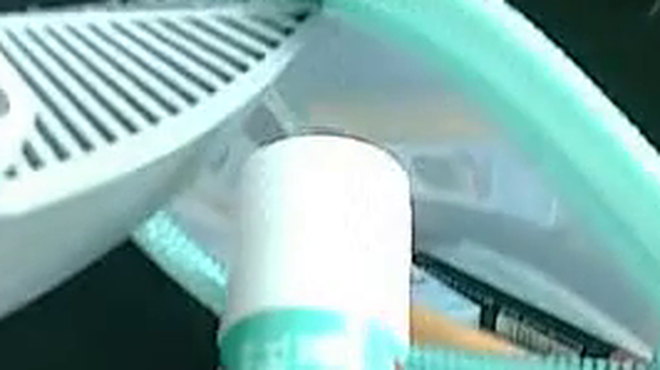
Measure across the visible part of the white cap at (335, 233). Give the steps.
Real size ≈ 2.1 cm
Opposite edges: (235, 226), (411, 239)
Apparent size = √((411 - 235)² + (239 - 226)²) = 176 px
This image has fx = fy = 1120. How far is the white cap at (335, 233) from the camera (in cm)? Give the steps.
Depth = focal length · real size / apparent size = 1120 · 2.1 / 176 = 13.4 cm
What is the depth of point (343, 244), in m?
0.129
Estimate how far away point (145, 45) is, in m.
0.152
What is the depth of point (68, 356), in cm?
35.1
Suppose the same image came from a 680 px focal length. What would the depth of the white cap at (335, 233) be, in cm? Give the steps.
Depth = focal length · real size / apparent size = 680 · 2.1 / 176 = 8.1 cm
